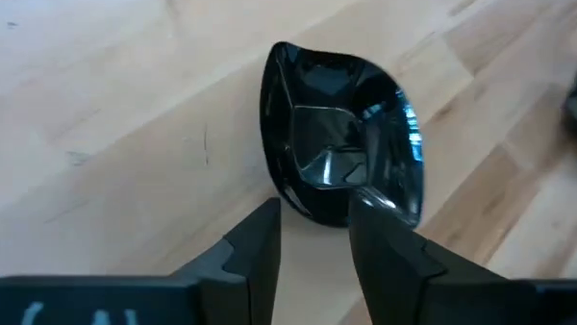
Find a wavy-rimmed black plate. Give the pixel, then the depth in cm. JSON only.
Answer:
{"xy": [342, 144], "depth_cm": 15.4}

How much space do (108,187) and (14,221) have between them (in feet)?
0.117

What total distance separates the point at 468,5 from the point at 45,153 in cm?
29.7

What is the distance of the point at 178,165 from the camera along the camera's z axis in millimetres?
151

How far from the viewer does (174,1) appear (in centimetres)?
17.2

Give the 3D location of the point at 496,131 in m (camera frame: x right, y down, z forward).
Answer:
(0.147, -0.022, 0.217)

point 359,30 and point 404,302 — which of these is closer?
point 404,302

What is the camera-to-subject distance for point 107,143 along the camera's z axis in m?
0.144

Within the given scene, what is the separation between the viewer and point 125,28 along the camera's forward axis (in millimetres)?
160

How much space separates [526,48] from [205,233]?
0.285 m

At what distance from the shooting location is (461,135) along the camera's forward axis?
0.207 m

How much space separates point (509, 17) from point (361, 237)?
0.270m

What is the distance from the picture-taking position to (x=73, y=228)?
132 mm

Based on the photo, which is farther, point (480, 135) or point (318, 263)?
point (480, 135)

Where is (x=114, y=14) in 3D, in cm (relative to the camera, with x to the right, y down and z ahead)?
(-9.0, -7.6, 16.0)

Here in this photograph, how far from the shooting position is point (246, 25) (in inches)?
7.12

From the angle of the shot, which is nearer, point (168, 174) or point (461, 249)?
point (168, 174)

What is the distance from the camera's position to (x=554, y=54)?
10.18 inches
